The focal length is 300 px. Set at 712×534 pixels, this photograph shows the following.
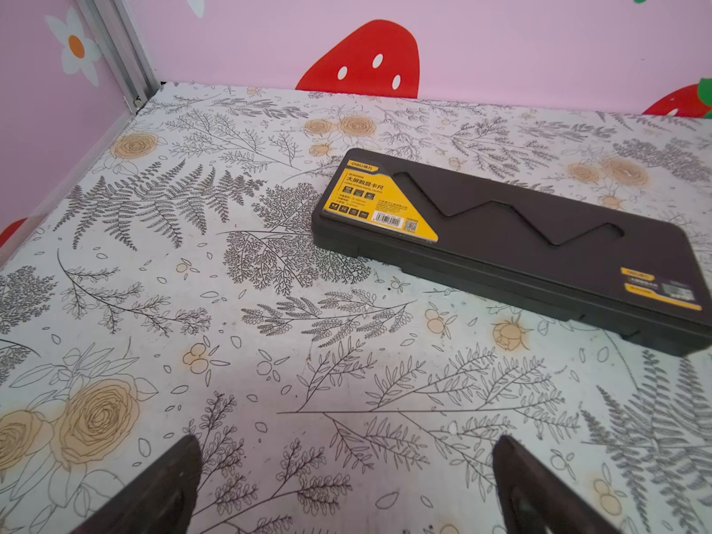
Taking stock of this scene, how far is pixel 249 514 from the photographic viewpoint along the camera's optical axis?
12.9 centimetres

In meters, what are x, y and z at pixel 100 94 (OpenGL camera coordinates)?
(-0.296, 0.187, -0.347)

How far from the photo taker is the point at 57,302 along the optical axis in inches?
7.30

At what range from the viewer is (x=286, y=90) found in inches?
14.25

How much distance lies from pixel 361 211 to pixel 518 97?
31.9 centimetres

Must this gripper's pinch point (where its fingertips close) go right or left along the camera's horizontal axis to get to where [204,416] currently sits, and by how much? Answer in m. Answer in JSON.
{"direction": "left", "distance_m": 0.076}

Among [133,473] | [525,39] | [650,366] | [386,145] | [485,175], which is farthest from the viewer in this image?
[525,39]

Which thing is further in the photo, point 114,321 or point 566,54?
point 566,54

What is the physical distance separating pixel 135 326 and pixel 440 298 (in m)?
0.193

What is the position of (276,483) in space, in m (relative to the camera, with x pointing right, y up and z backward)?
(-0.037, -0.096, -0.136)

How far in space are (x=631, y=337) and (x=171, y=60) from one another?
0.524 m

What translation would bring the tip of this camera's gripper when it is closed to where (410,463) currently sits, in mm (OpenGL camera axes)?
(30, -35, -52)

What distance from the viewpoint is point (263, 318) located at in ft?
0.609

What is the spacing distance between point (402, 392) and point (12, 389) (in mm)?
212

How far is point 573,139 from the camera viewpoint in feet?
1.057

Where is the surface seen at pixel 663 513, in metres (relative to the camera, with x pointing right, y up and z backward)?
(0.143, -0.107, -0.137)

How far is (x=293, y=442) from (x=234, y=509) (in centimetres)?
3.5

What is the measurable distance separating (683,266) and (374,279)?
19.2 cm

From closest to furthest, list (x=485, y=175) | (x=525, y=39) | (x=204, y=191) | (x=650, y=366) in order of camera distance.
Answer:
(x=650, y=366)
(x=204, y=191)
(x=485, y=175)
(x=525, y=39)

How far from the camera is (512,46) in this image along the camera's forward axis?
13.90 inches

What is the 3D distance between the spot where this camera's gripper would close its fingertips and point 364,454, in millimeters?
62

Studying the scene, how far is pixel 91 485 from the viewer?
13.2 centimetres

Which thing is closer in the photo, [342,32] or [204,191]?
[204,191]

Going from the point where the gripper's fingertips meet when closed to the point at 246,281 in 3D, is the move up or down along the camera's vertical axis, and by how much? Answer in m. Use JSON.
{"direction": "up", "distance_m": 0.045}

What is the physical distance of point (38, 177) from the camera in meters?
0.281

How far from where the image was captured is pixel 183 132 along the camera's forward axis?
302 millimetres

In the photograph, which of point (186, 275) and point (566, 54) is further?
point (566, 54)
